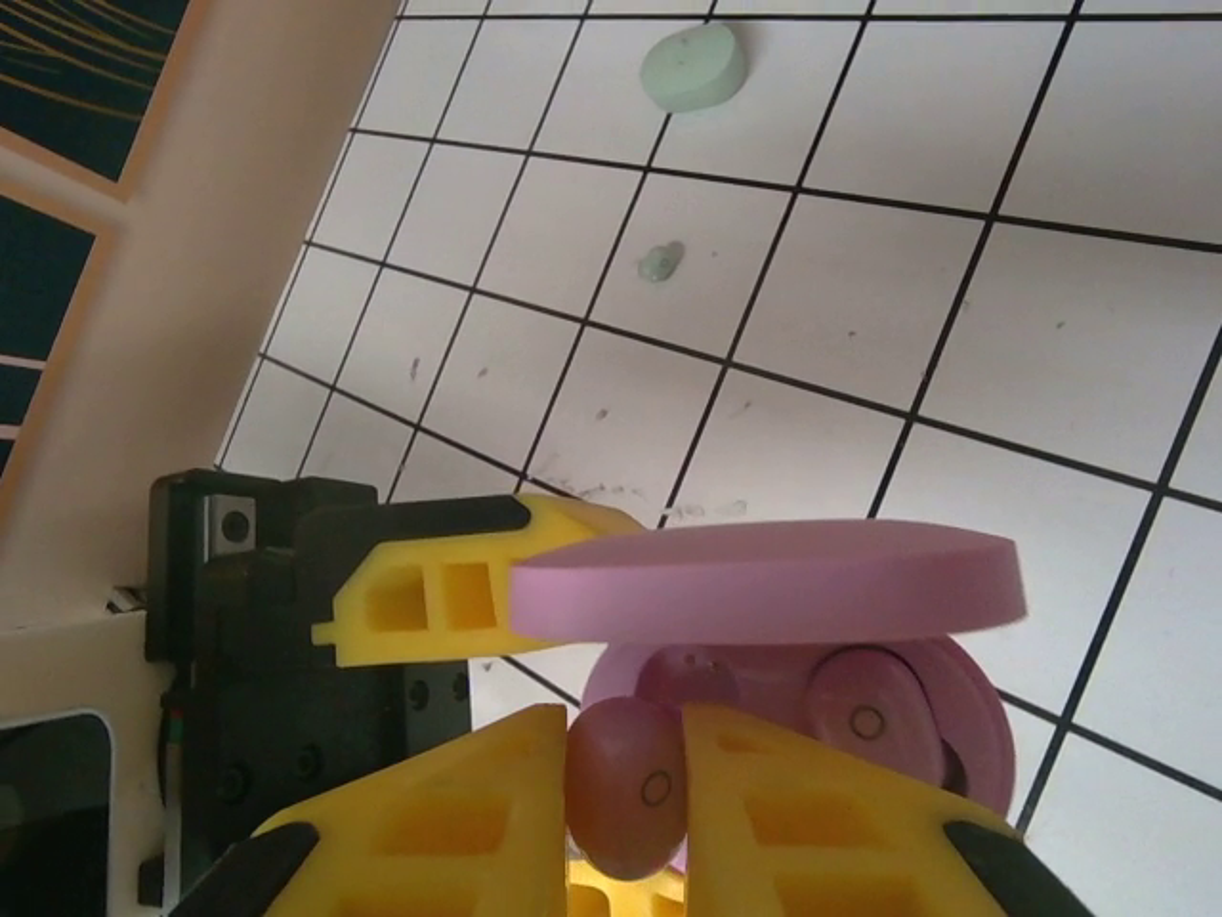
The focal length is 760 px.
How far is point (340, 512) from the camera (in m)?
0.122
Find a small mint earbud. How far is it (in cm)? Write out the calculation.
Pixel: (661, 262)
Opposite edges: (643, 280), (681, 243)
Apparent size = √((681 - 643)² + (280 - 243)²) = 53 px
Physical size ≈ 3.1 cm
Depth = focal length · physical size / apparent size = 760 · 3.1 / 53 = 44.5 cm
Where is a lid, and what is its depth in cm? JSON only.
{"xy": [764, 577], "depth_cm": 7.1}
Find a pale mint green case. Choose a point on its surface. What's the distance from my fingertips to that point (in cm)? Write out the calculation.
Where the fingertips would meet: at (627, 744), depth ≈ 9.3 cm
Pale mint green case: at (690, 67), depth ≈ 42.2 cm
Forward = object depth - fingertip depth = 42.2 - 9.3 = 32.9 cm
Right of the fingertips ≈ 4.3 cm
Down from the fingertips ≈ -25.9 cm
Straight-line distance = √(forward² + right² + down²) = √(32.9² + 4.3² + (-25.9)²) = 42.1 cm
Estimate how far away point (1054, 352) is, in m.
0.324
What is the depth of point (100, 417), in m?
0.606
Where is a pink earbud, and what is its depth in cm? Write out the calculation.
Pixel: (631, 765)
Opposite edges: (626, 698), (626, 879)
Apparent size = 879 - 698 = 181 px
Physical size ≈ 2.1 cm
Depth = focal length · physical size / apparent size = 760 · 2.1 / 181 = 8.8 cm
